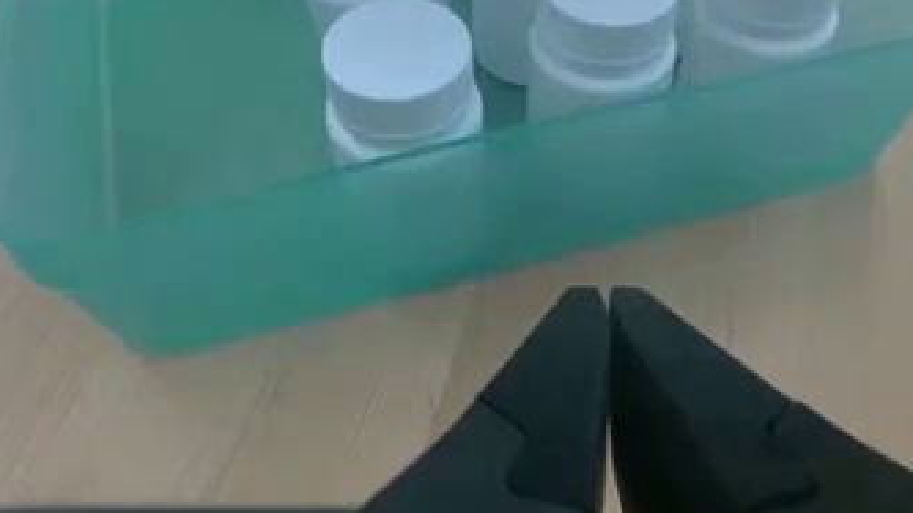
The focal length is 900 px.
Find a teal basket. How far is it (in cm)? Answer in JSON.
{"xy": [185, 83], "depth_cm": 30.2}
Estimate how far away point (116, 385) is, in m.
0.238
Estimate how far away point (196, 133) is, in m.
0.289
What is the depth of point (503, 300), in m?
0.254
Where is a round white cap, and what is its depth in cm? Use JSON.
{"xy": [398, 78], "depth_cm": 20.8}
